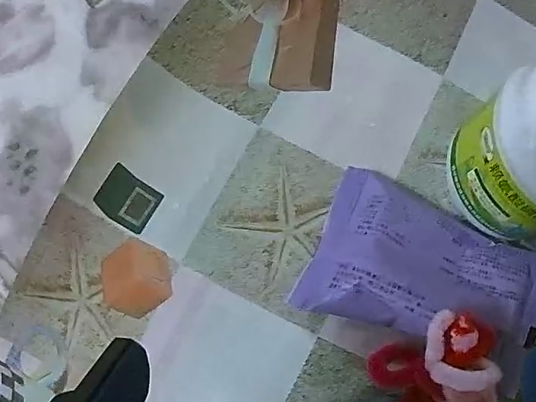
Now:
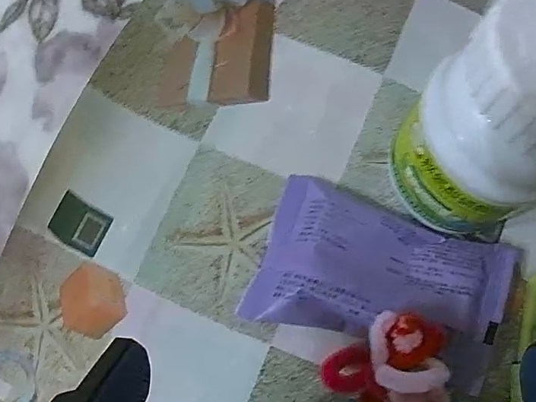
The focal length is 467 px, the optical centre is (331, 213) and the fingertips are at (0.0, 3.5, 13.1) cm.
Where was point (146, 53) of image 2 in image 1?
[208, 30]
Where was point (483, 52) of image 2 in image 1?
out of view
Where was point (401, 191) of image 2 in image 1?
[458, 193]
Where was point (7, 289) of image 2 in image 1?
[45, 261]
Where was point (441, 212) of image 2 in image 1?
[499, 217]
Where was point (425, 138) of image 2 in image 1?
[497, 145]
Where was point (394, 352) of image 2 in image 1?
[451, 350]
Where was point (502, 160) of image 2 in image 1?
out of view
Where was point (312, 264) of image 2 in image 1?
[371, 258]
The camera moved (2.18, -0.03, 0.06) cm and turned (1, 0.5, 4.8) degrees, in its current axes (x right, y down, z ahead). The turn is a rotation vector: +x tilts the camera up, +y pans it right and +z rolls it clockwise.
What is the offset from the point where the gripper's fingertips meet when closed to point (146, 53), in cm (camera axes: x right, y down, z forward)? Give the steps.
Same point in image 1: (208, 30)
Lens distortion: too large to triangulate
Estimated depth ≈ 19.5 cm
Right of the camera ≈ -8.6 cm
Down from the camera ≈ -7.4 cm
Offset = (right, down, depth) - fingertips = (-8.6, -7.4, 19.5) - (0.0, 3.5, 13.1) = (-8.6, -10.9, 6.4) cm
Between the fingers? no
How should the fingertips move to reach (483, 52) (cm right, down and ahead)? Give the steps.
Same point in image 1: out of view, so can't triangulate
Estimated depth ≈ 11.2 cm
Right of the camera ≈ 3.9 cm
Down from the camera ≈ -4.2 cm
Offset = (right, down, depth) - fingertips = (3.9, -4.2, 11.2) - (0.0, 3.5, 13.1) = (3.9, -7.7, -1.9) cm
Between the fingers? no
